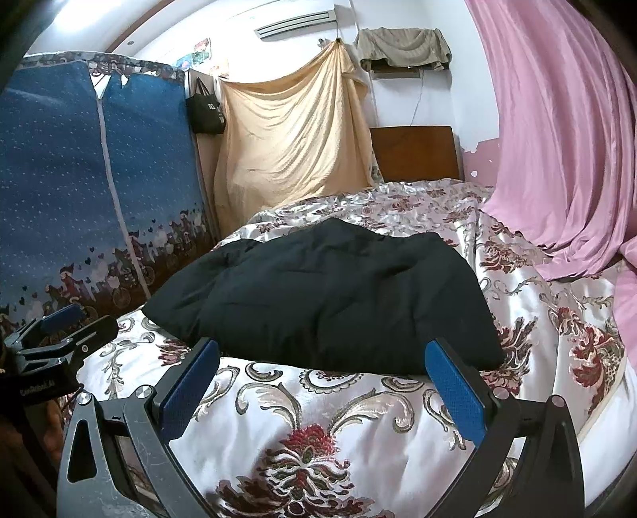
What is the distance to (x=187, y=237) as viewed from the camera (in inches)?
48.32

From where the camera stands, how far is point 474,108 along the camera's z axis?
1.184 metres

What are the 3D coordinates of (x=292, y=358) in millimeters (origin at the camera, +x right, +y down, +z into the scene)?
(-31, 103, 270)

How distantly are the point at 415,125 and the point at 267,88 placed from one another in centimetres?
126.2

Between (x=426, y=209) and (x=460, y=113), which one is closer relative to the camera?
(x=426, y=209)

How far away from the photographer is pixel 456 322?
0.801ft

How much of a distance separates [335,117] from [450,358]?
186.1 cm

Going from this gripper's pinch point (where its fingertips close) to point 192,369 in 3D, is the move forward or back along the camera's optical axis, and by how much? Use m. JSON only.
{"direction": "back", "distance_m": 0.048}

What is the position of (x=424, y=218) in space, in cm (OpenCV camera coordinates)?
(40.7, -19.4, 87.8)

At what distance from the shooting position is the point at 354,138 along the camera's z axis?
1724 millimetres

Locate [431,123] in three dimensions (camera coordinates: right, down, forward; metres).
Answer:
(0.937, -1.213, 1.633)

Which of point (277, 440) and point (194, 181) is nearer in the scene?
point (277, 440)

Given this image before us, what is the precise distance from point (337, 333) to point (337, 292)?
0.050 meters

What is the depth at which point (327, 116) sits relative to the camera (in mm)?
1554

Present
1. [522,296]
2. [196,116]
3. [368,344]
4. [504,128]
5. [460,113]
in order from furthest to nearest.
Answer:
[460,113] > [196,116] > [504,128] > [522,296] > [368,344]

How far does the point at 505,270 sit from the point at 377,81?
78.76 inches

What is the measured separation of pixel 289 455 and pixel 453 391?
0.140m

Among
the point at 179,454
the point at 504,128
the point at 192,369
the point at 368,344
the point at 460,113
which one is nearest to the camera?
the point at 192,369

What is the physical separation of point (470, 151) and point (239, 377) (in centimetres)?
205.2

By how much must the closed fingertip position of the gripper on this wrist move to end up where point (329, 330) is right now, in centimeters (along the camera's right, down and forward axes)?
(1.1, 3.1, 13.3)

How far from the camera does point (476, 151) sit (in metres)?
1.374

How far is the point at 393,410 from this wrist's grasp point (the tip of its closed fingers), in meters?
0.104

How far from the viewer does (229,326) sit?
0.292 m

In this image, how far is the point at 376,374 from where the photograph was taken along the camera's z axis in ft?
0.790

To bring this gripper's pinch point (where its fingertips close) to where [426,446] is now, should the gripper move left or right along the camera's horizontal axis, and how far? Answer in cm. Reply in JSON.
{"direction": "right", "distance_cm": 7.8}

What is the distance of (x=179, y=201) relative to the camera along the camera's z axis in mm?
1160

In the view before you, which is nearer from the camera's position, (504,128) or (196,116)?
(504,128)
